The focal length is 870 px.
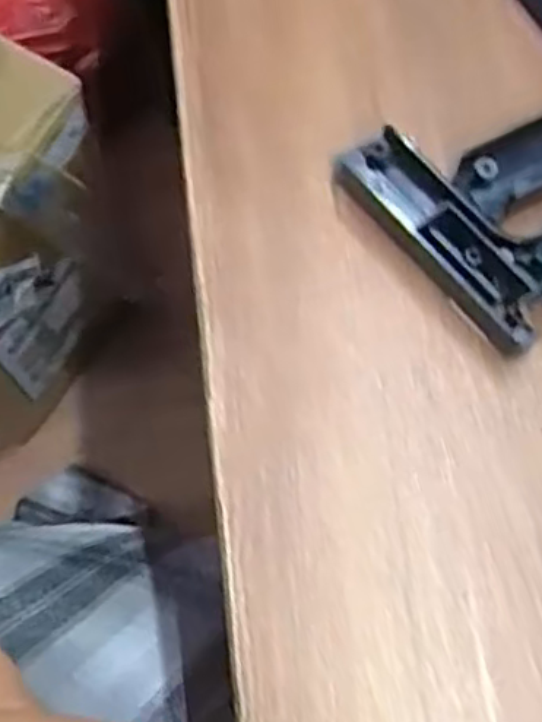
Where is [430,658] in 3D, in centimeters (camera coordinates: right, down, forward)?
(3.7, 6.9, 20.1)

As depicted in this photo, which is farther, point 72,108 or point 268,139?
point 72,108

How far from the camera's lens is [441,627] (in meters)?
0.20

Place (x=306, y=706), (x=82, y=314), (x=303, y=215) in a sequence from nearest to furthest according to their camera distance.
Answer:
(x=306, y=706)
(x=303, y=215)
(x=82, y=314)

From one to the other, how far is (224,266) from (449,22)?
0.11m

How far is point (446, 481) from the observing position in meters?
0.22

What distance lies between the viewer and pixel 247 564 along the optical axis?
0.21m

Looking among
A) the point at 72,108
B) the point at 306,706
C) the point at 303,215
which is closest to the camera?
the point at 306,706

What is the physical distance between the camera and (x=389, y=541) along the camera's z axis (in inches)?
8.32

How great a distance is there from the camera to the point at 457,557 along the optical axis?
8.27 inches

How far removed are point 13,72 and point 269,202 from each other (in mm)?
574

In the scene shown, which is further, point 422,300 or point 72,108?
point 72,108

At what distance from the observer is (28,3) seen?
0.98m

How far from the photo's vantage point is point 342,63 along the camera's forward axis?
0.27m

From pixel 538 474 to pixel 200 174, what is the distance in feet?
0.41

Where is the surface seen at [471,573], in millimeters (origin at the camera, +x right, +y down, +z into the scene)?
(49, 52, 208)

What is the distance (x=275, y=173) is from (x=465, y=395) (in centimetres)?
8.4

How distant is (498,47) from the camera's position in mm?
268

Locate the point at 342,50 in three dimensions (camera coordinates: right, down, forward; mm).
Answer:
(22, -94, 267)

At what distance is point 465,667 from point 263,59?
18.1 centimetres

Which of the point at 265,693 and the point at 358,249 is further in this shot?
the point at 358,249

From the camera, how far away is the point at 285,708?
0.646ft

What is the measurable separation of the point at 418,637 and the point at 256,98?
0.16 meters
